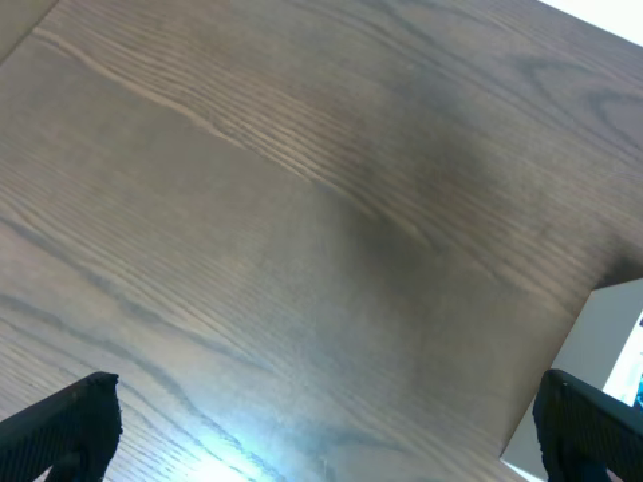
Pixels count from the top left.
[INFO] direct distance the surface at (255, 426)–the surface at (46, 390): 19.4 cm.
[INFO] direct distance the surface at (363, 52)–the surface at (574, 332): 36.9 cm.
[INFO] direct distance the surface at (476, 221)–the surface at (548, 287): 9.6 cm.
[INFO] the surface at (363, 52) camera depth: 49.6 cm.
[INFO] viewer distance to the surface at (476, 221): 45.0 cm.
